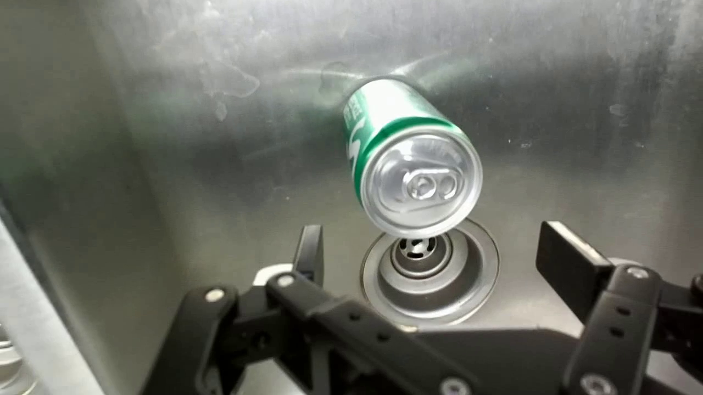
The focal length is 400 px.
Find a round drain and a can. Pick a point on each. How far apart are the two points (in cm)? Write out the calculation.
Round drain: pixel (428, 276), depth ≈ 33.0 cm
Can: pixel (411, 151), depth ≈ 16.8 cm
Difference in the image plane ≈ 9.1 cm
Depth difference = 33.0 − 16.8 = 16.2 cm
Distance = √(difference in the image plane² + depth difference²) = √(9.1² + 16.2²) = 18.6 cm
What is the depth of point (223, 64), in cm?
23.7
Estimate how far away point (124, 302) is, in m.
0.189
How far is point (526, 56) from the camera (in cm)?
24.9
